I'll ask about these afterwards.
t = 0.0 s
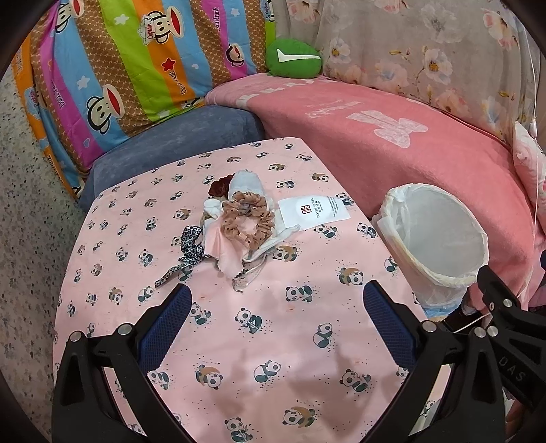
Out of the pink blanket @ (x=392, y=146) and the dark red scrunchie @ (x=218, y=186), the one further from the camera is the pink blanket.
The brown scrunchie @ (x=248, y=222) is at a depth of twenty-eight centimetres.
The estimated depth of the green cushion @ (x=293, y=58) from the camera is ninety-six centimetres.
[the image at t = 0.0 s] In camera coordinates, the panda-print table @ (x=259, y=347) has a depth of twenty-two centimetres.
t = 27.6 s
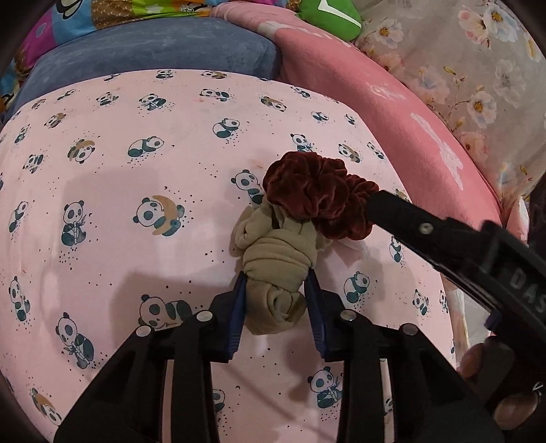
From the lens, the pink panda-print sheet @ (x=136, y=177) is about thirteen centimetres away.
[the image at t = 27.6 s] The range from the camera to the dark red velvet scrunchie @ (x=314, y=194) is eleven centimetres.
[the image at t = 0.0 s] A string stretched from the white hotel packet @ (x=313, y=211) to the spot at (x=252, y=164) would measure twenty-one centimetres.
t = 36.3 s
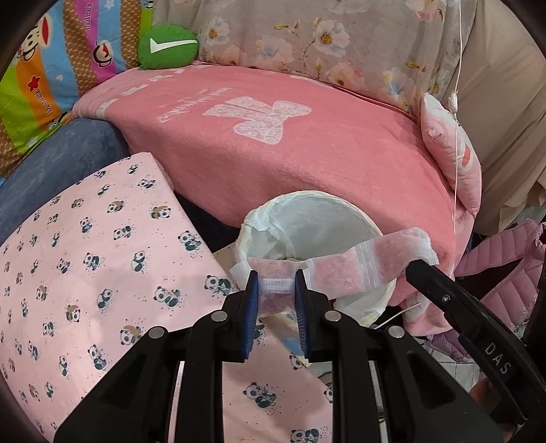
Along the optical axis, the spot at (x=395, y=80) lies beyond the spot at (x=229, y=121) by twenty centimetres.
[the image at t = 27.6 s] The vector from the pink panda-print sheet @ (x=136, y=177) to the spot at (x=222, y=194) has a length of seven centimetres.
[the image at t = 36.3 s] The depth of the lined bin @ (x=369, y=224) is thirty-four centimetres.
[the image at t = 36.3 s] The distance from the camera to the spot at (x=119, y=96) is forty-nine centimetres.
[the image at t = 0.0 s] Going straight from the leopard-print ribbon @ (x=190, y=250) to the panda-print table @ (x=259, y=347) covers seventeen centimetres.
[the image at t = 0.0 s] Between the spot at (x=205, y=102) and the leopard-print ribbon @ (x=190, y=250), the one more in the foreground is the leopard-print ribbon @ (x=190, y=250).
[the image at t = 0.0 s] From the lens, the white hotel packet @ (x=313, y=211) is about thirty-four centimetres away.
